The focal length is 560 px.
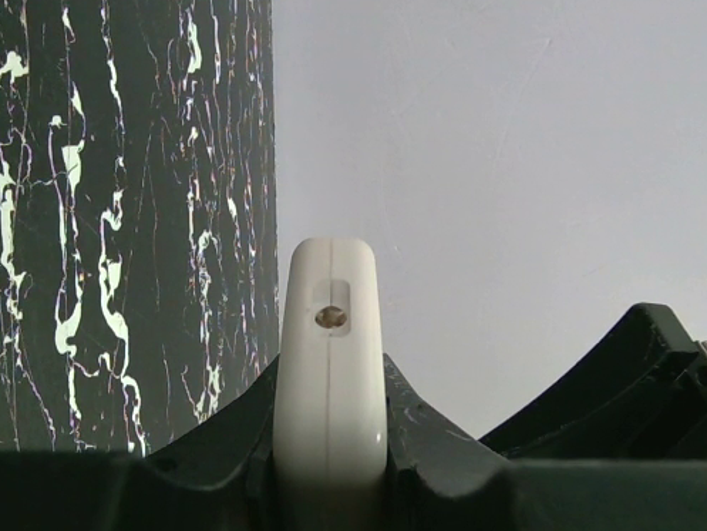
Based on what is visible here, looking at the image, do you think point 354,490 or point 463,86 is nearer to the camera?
point 354,490

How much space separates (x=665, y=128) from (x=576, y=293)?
0.747 ft

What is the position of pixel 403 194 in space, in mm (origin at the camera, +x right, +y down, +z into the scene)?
(64, -91, 724)

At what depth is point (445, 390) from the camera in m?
0.749

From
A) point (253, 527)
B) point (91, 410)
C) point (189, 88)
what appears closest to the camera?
point (253, 527)

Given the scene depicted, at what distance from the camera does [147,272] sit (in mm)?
323

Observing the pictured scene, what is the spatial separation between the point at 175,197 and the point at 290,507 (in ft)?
1.038

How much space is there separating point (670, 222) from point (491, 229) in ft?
0.732

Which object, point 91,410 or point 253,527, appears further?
point 91,410

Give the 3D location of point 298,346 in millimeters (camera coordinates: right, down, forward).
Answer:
(-9, 13, 87)

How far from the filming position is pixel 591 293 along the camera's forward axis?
724 mm

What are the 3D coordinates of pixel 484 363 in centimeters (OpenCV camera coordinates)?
(17.5, 13.2, 74.2)

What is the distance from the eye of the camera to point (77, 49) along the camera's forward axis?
0.829ft

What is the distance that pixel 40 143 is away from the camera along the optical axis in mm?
226

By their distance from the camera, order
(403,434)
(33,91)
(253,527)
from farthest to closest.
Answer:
1. (33,91)
2. (403,434)
3. (253,527)

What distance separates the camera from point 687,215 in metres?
0.705

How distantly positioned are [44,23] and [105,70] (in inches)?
1.93

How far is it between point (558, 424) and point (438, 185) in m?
0.574

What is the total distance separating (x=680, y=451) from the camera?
0.150 metres

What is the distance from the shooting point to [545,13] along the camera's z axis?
0.693 m

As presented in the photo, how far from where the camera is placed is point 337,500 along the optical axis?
0.252ft

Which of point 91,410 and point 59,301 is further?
point 91,410

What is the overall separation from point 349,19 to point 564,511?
74.7cm
